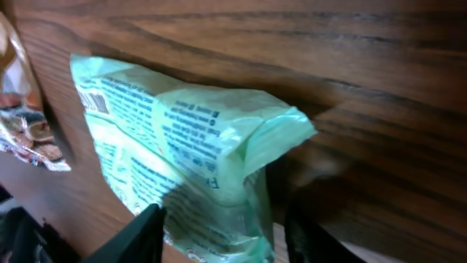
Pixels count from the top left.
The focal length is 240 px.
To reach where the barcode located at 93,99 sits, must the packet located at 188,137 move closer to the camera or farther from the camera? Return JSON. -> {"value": "farther"}
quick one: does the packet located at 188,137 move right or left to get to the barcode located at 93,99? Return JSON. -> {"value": "left"}
